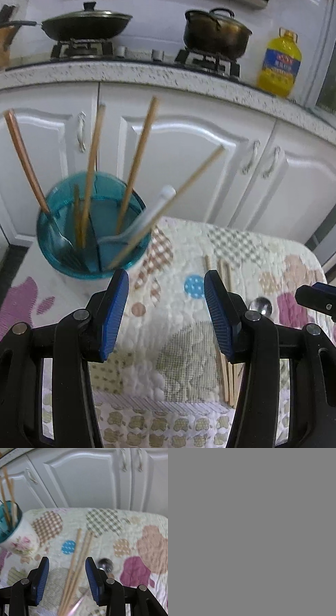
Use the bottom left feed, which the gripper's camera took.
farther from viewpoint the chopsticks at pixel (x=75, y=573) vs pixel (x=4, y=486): pixel (x=4, y=486)
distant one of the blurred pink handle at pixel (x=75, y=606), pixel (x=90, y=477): pixel (x=90, y=477)
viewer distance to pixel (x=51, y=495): 58.5 cm
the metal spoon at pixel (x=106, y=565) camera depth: 22.4 cm
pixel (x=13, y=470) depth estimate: 43.3 cm
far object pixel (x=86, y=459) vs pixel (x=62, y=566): pixel (x=86, y=459)
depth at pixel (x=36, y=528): 35.7 cm
